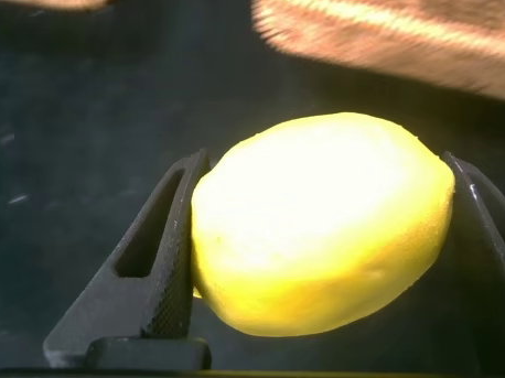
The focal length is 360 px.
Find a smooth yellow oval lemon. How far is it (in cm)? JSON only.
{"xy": [322, 200], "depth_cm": 8.9}
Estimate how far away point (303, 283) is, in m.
0.086
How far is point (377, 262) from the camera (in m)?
0.090
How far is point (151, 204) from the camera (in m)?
0.098
